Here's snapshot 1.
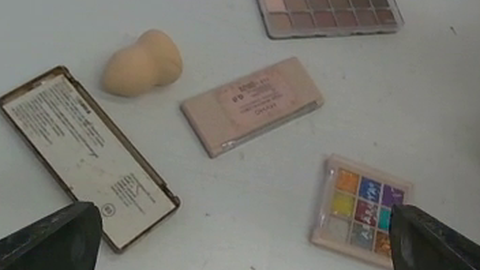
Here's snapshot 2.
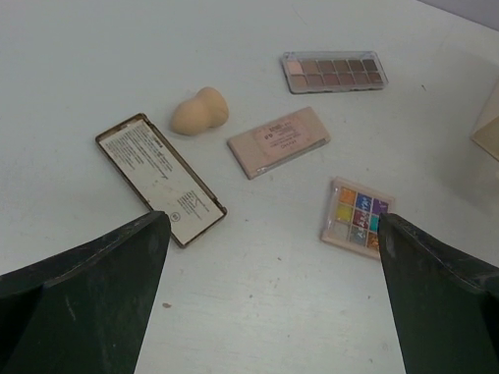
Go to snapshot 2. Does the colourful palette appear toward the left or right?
right
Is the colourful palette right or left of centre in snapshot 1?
right
